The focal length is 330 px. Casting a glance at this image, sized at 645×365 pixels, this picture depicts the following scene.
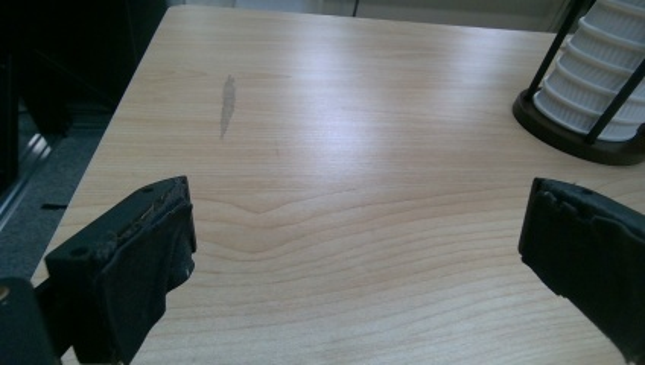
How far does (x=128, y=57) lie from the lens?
112.9 cm

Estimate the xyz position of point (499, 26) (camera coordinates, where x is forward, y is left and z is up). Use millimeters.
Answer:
(1639, -886, 783)

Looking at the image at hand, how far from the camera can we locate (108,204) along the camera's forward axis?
165mm

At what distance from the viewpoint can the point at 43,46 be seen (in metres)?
1.045

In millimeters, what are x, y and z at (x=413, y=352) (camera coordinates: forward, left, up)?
(130, -36, -67)

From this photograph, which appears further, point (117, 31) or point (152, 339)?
point (117, 31)

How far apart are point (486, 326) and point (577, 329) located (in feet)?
0.140

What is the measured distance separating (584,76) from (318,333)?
26.5 cm

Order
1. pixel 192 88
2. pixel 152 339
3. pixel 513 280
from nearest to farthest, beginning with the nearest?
pixel 152 339 < pixel 513 280 < pixel 192 88

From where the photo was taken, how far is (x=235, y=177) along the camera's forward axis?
19.1 cm

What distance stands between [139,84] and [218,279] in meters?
0.188

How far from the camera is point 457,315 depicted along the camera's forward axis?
14.3 centimetres

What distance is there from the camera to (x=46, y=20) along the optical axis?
1.009 meters

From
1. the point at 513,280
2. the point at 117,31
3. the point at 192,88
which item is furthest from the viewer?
the point at 117,31

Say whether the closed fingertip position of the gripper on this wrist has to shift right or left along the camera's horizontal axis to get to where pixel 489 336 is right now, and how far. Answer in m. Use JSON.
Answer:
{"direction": "right", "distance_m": 0.060}

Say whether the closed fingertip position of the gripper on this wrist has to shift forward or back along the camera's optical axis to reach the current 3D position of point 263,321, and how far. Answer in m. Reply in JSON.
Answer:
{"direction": "forward", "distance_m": 0.018}

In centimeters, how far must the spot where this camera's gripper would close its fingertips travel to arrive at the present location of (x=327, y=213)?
6.6

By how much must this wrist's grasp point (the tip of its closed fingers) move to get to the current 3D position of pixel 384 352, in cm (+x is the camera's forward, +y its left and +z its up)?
(1.5, -1.4, -5.9)

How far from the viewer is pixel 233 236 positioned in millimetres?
160

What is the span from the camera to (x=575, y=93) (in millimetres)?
250

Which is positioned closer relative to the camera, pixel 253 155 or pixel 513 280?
pixel 513 280

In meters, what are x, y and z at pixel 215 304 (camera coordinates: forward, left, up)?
(0.134, 0.044, -0.050)

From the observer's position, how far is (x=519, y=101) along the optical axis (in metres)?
0.293

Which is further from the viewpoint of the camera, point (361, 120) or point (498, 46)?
point (498, 46)

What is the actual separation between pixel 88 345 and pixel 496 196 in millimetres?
212

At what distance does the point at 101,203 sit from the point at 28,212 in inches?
39.99

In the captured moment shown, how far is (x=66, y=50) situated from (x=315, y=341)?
1357 mm
